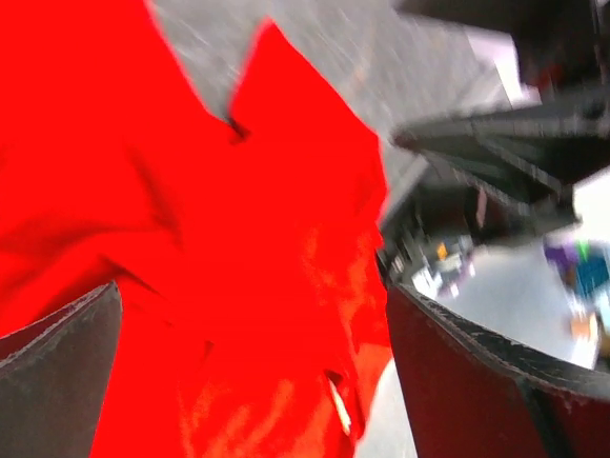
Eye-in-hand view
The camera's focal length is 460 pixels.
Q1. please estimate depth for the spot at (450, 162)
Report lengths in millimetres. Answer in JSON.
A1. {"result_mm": 235}

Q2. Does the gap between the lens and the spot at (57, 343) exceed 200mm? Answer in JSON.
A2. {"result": false}

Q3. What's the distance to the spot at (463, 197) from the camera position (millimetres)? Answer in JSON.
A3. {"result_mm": 475}

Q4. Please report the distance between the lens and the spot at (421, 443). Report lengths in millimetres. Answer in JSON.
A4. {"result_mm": 121}

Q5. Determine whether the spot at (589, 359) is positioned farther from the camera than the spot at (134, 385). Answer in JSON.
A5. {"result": true}

